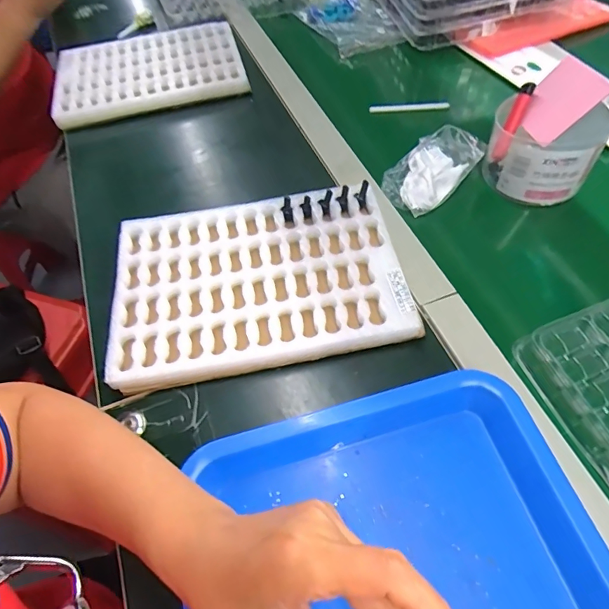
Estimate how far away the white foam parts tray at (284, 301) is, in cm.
44.2
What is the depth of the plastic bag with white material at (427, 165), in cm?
52.1
